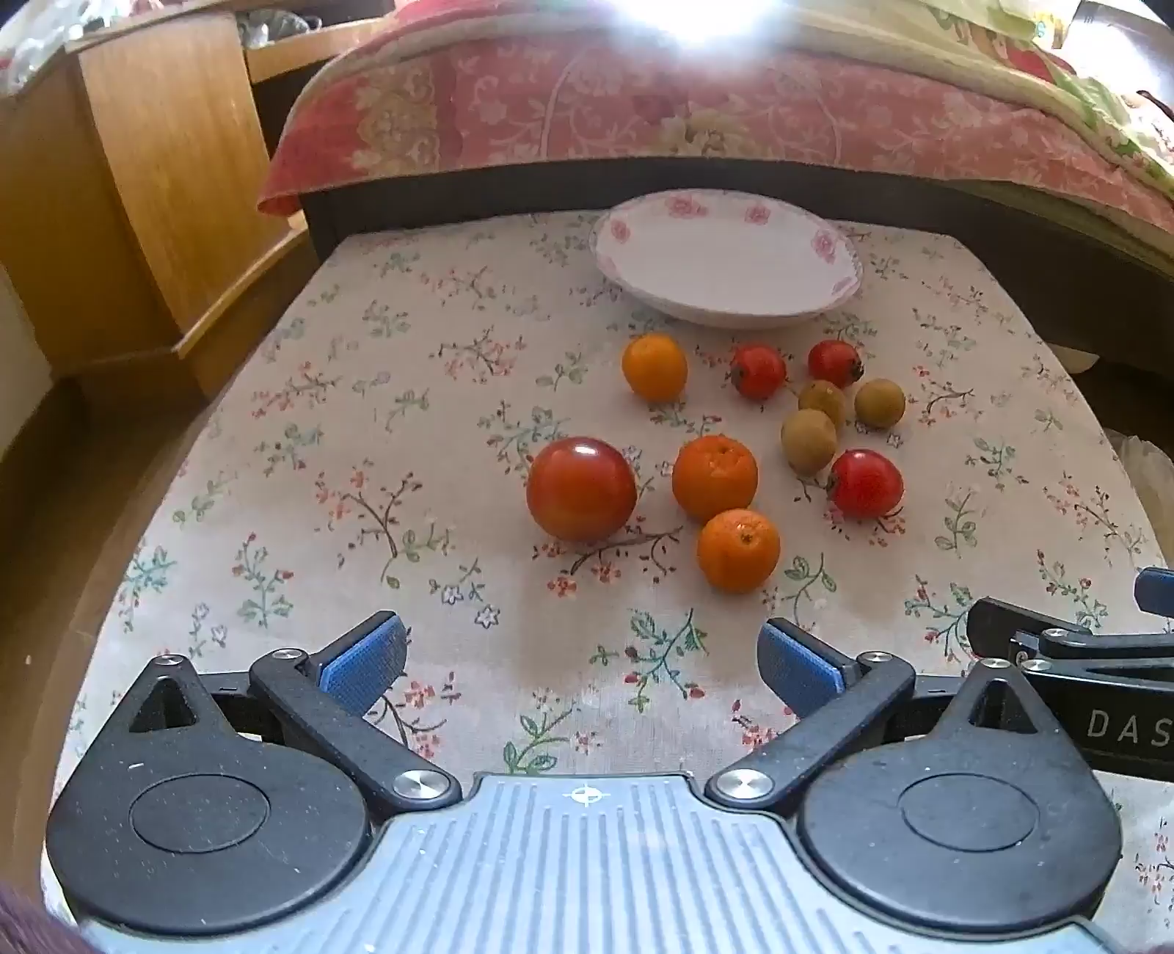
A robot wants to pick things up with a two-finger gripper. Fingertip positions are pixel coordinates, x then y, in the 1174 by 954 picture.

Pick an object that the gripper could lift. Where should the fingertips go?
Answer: [[598, 392], [707, 378]]

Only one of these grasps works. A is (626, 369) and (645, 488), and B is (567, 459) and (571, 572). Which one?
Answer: B

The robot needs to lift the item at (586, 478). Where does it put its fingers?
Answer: [[490, 501], [682, 524]]

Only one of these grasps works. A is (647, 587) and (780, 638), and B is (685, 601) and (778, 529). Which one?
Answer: B

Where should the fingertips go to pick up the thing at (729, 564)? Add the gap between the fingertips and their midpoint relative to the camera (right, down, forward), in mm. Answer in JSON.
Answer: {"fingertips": [[670, 540], [795, 586]], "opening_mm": 53, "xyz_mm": [58, 26, 208]}

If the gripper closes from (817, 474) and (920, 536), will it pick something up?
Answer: No

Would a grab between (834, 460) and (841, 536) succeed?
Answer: No

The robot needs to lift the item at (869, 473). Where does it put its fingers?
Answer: [[799, 496], [914, 510]]

